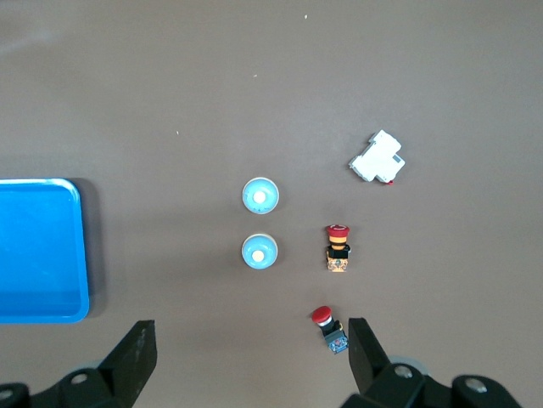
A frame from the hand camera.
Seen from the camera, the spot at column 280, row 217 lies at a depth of 59 cm.
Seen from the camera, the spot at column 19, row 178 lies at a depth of 60 cm.
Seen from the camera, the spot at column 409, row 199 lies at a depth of 57 cm.
